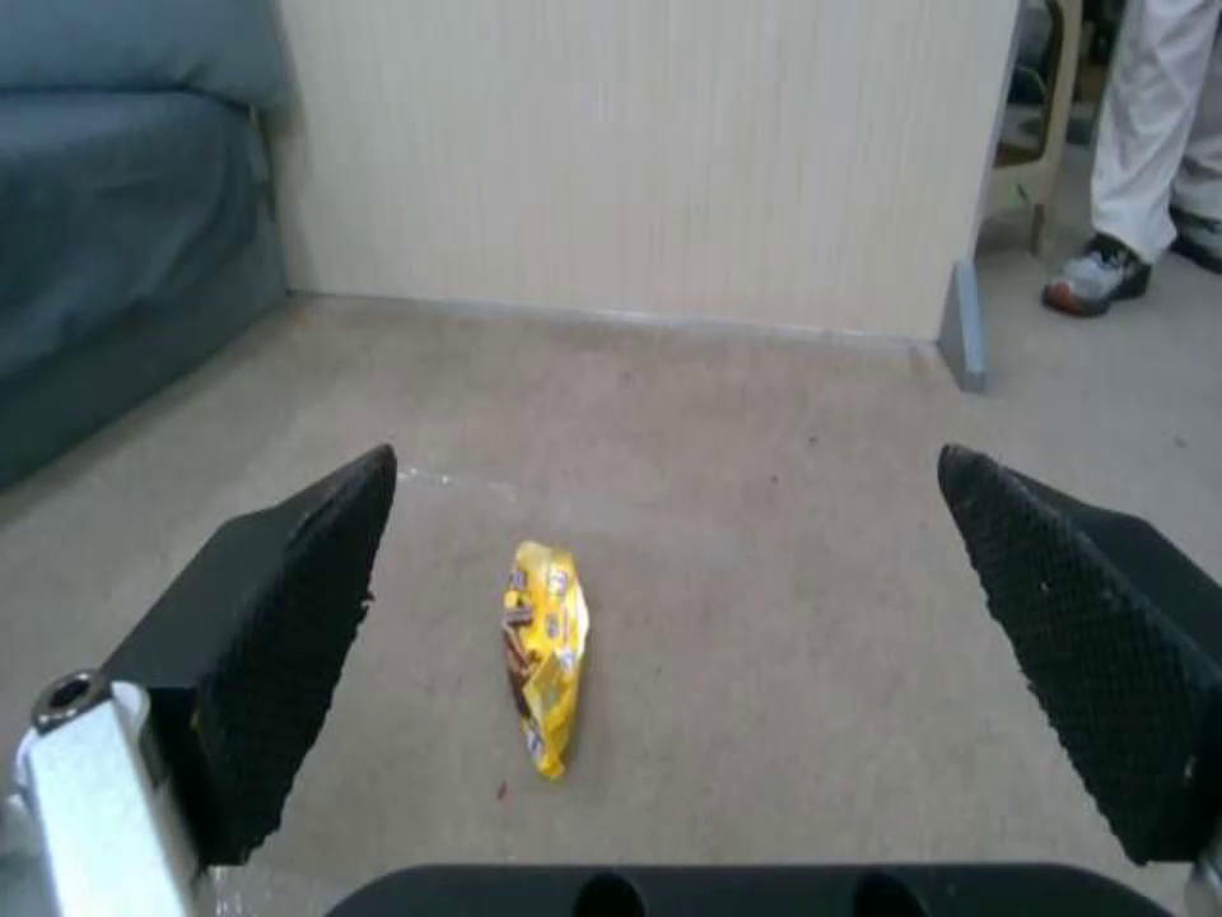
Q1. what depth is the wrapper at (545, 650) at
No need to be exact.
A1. 21 inches

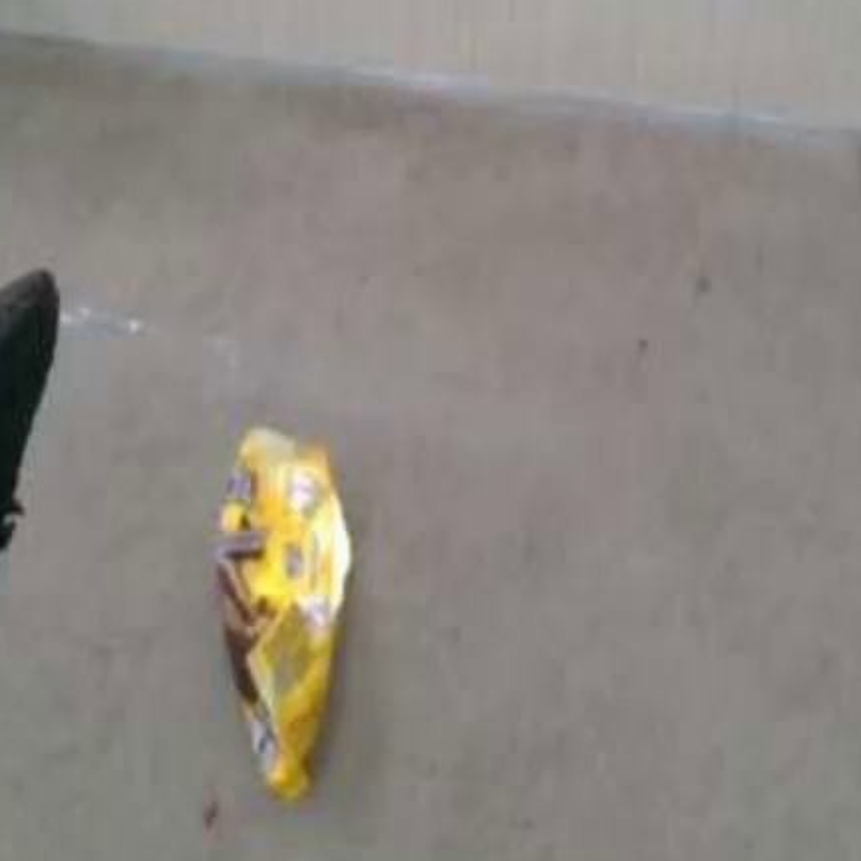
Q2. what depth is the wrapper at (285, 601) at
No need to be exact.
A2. 22 inches

